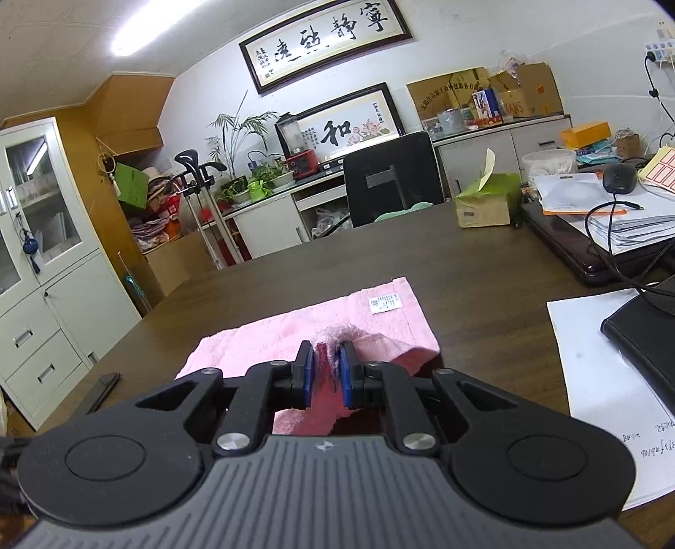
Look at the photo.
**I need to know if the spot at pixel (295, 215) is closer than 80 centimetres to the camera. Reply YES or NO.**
NO

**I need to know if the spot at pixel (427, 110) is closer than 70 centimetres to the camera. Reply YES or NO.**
NO

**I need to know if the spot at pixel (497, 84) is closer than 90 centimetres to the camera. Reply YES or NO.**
NO

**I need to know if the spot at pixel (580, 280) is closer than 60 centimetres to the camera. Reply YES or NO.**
YES

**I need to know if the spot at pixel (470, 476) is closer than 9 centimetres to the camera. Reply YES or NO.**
YES

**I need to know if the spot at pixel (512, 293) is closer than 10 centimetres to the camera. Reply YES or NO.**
NO

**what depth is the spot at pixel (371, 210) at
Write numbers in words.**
one hundred twenty-nine centimetres

